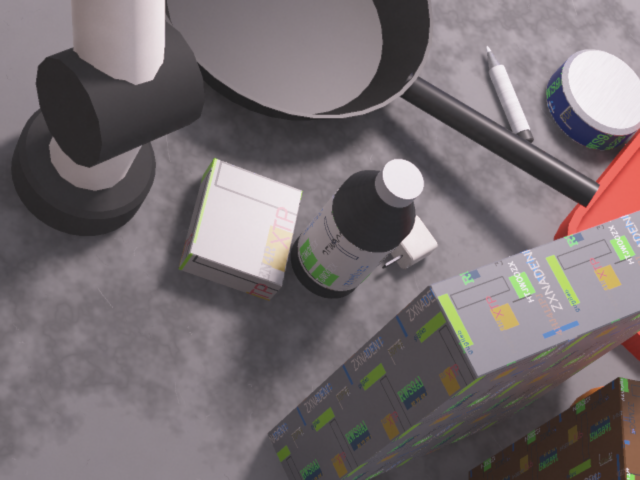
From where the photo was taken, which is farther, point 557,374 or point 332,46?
point 332,46

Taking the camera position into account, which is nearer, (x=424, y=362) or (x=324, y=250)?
(x=424, y=362)

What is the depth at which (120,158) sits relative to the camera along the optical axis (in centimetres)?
92.7

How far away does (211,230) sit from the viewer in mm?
989

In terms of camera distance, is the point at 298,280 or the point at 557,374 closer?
the point at 557,374

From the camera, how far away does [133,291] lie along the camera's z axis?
3.204 feet

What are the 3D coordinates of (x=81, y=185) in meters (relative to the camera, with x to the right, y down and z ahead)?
(-0.163, -0.037, 0.954)

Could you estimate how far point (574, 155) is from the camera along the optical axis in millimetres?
1190

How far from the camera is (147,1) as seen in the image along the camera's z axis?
83.5 centimetres

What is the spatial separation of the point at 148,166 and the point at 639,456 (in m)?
0.39

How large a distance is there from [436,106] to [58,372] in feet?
1.21

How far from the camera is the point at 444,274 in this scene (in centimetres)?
108.4

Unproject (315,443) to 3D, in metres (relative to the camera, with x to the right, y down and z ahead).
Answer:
(-0.003, 0.133, 0.912)

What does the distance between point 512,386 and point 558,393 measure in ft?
0.76

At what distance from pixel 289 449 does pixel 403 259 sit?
0.632 feet

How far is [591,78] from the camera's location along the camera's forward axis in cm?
118.7

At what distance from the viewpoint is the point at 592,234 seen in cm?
81.4
